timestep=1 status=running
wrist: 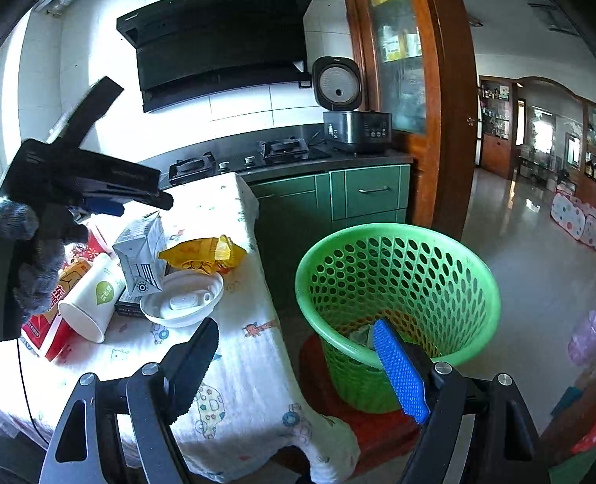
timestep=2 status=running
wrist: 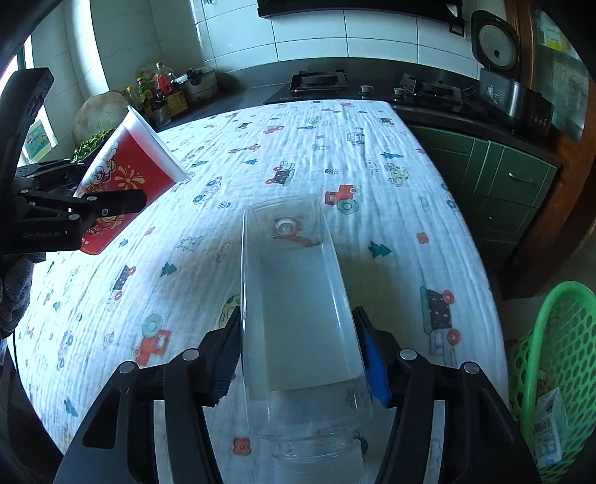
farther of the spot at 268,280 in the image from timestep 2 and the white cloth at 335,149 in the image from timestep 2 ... the white cloth at 335,149 in the image from timestep 2
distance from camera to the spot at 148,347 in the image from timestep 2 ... 13.8 centimeters
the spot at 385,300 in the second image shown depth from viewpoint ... 14.3 centimeters
